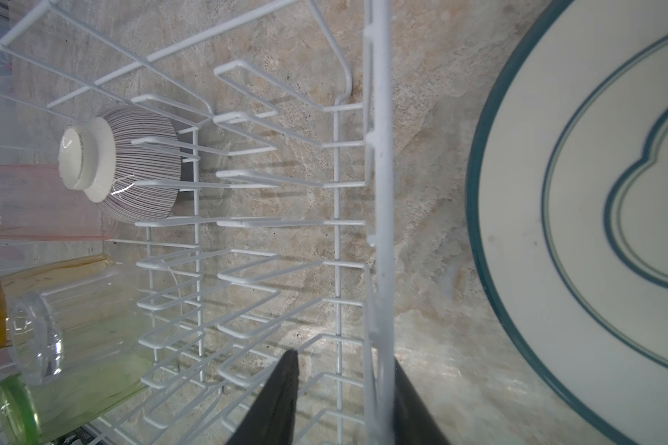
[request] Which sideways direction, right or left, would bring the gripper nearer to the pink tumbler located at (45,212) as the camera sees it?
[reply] left
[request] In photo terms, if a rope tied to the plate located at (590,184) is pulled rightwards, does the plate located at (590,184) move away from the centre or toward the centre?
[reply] away from the centre
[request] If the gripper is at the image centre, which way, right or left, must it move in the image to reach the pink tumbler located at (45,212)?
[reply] left
